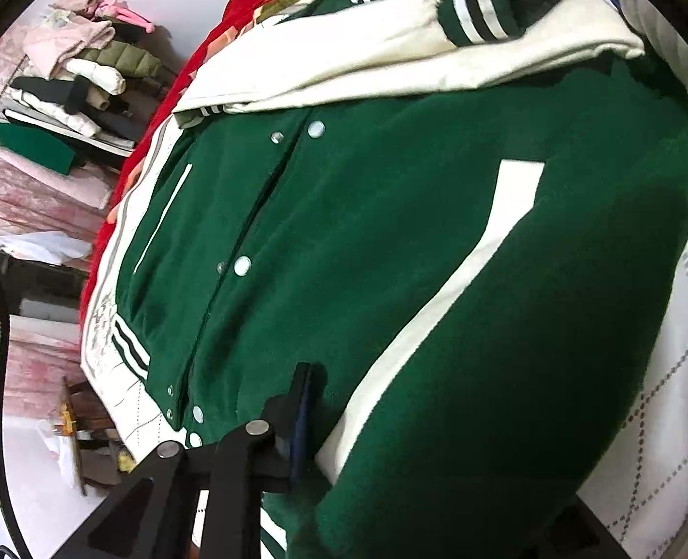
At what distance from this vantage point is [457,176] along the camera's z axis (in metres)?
0.153

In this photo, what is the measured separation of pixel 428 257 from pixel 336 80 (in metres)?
0.182

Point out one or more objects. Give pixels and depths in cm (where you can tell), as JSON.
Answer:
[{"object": "red floral blanket", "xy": [222, 38]}, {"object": "green varsity jacket", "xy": [386, 255], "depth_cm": 16.2}, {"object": "black cable", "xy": [0, 352]}, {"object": "white quilted bedspread", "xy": [666, 400]}]

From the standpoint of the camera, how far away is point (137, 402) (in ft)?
0.896

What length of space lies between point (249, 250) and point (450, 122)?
0.171 m

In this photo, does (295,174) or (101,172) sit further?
(101,172)

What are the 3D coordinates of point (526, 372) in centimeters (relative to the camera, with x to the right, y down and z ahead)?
(4.8, 2.4, 6.4)

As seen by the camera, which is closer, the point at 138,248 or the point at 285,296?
the point at 285,296

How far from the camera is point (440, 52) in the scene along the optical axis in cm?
16.8

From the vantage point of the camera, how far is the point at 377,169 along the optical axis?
180 millimetres

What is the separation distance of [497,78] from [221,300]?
25.8cm

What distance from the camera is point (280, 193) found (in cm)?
22.8

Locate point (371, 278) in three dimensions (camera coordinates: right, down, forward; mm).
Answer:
(15, -1, 163)

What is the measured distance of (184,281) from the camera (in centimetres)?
26.9

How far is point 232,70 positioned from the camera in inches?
12.73

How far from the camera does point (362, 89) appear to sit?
0.201 metres

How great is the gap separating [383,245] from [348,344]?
0.058 m

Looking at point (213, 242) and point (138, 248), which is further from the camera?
point (138, 248)
